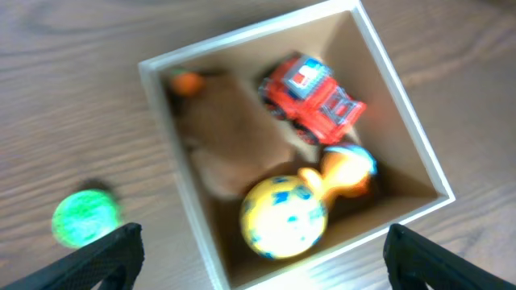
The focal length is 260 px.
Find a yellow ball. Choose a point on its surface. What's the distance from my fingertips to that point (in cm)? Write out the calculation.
Where the fingertips would meet: pixel (257, 238), depth ~ 9.5 cm
Yellow ball: pixel (284, 214), depth ~ 18.3 cm
Ahead = object depth - fingertip depth = 18.3 - 9.5 = 8.8 cm
Right of the fingertips ~ 1.8 cm
Down from the fingertips ~ 1.5 cm
Distance = sqrt(ahead**2 + right**2 + down**2) = sqrt(8.8**2 + 1.8**2 + 1.5**2) = 9.1 cm
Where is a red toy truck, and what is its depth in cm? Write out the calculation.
Pixel: (305, 97)
Edge pixels: (277, 68), (344, 134)
Apparent size = sqrt((344 - 277)**2 + (134 - 68)**2) = 94 px
True size ~ 9.3 cm
Distance = focal length * true size / apparent size = 260 * 9.3 / 94 = 25.7 cm
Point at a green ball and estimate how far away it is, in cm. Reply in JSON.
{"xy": [86, 213], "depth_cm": 24.9}
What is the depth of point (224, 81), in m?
0.230
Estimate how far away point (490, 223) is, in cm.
29.9
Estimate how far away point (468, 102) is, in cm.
32.2
